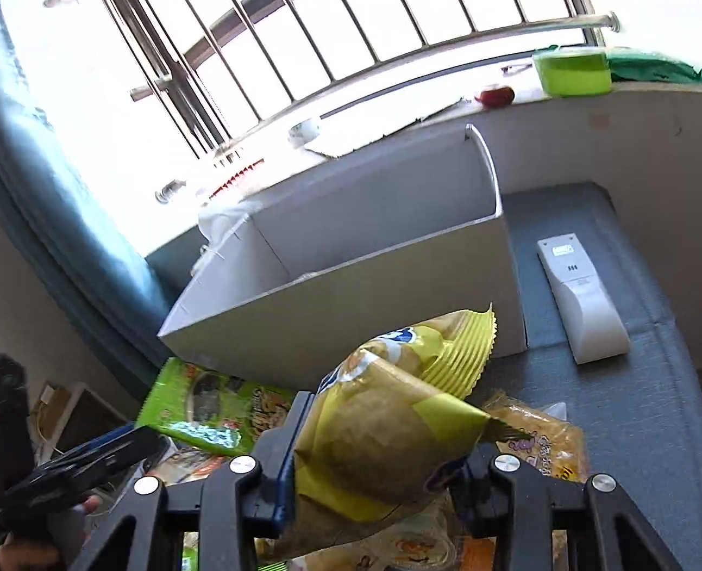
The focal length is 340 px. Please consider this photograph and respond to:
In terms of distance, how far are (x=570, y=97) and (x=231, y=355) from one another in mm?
458

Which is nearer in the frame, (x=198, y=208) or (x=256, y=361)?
(x=256, y=361)

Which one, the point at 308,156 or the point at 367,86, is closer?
the point at 308,156

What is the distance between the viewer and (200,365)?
0.872 ft

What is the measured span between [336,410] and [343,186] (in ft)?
1.04

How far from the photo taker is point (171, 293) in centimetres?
70.2

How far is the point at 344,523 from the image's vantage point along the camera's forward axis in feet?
0.24

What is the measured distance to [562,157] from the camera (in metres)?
0.34

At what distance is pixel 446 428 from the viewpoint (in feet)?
0.22

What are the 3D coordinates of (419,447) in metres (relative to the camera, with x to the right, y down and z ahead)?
(0.015, 0.037, 0.069)

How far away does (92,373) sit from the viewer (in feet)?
2.48

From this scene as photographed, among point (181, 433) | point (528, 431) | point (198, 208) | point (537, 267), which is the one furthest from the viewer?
point (198, 208)

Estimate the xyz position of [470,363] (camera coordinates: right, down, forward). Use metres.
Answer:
(0.034, 0.022, 0.090)

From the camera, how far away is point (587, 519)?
0.156ft

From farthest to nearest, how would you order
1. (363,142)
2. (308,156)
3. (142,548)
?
(308,156) > (363,142) > (142,548)

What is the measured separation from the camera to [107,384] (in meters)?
0.79

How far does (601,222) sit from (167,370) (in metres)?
0.45

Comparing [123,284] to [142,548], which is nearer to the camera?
[142,548]

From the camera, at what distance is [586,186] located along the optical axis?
1.117 ft

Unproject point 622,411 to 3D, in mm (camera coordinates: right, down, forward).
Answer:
(172, 76, 148)

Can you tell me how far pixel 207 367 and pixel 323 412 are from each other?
22.9cm

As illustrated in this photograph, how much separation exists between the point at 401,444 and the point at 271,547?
5.4cm

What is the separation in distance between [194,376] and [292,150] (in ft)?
1.92
